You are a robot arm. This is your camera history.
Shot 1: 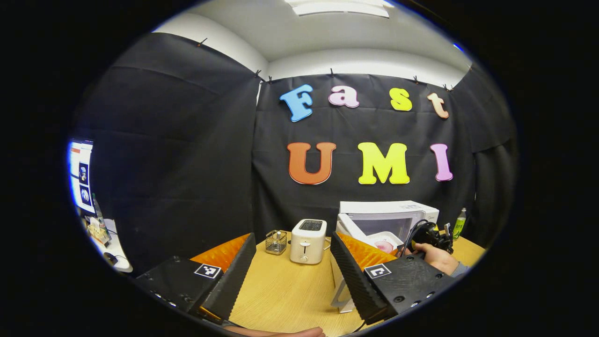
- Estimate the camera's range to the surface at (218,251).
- approx. 9.2 cm
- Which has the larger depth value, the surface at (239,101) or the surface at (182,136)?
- the surface at (239,101)
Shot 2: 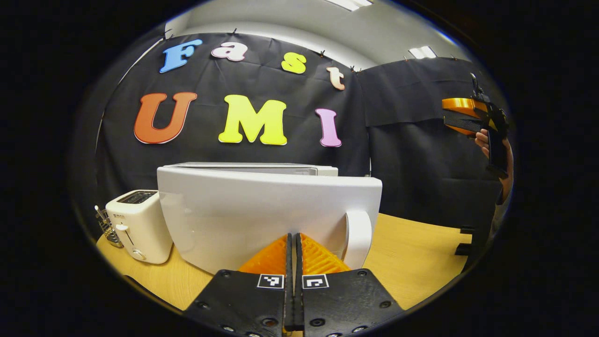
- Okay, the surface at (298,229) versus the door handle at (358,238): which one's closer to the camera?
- the door handle at (358,238)
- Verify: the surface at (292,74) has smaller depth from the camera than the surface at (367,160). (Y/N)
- Y
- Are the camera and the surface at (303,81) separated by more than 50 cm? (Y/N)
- Y
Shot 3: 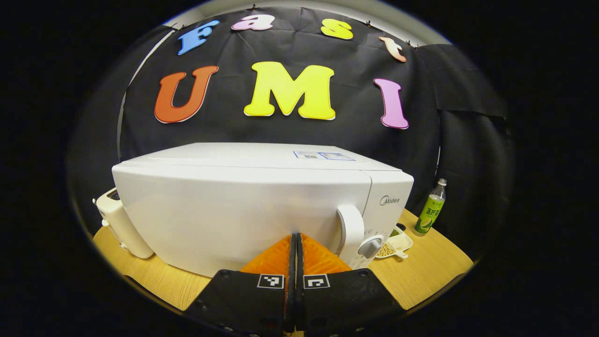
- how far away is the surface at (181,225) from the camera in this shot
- approx. 11.2 cm
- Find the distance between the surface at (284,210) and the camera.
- approx. 12.0 cm
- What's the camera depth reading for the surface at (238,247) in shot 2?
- approx. 13.1 cm
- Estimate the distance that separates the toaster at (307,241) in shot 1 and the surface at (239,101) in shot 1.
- approx. 101.1 cm
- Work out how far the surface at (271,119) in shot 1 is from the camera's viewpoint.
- approx. 101.4 cm
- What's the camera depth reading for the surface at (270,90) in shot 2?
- approx. 70.7 cm
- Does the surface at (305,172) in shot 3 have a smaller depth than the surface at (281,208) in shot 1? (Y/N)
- Y
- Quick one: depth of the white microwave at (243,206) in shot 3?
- approx. 11.3 cm
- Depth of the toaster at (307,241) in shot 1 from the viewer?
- approx. 44.3 cm
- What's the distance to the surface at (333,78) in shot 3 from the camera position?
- approx. 47.8 cm
